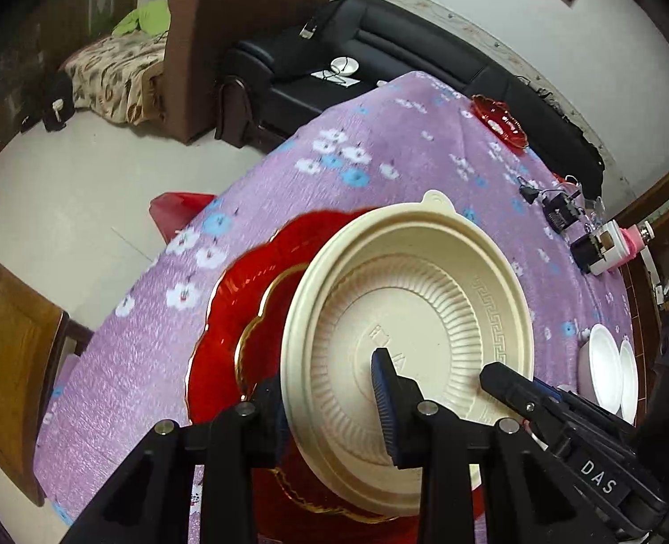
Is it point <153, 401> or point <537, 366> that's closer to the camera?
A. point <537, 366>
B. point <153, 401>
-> B. point <153, 401>
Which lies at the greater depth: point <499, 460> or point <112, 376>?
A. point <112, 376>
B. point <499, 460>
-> A. point <112, 376>
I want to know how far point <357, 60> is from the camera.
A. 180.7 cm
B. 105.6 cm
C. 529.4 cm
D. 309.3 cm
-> B. 105.6 cm
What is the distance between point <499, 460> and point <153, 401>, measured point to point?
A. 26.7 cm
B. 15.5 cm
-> B. 15.5 cm
